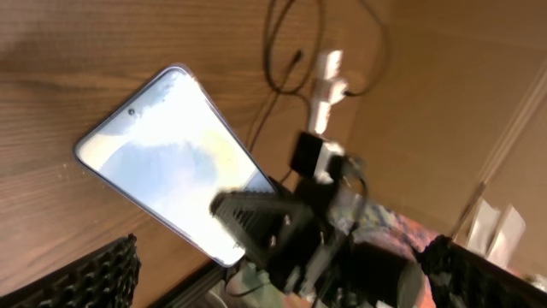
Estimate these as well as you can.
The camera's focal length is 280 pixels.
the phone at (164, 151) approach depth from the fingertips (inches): 3
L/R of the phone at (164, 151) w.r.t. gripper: left
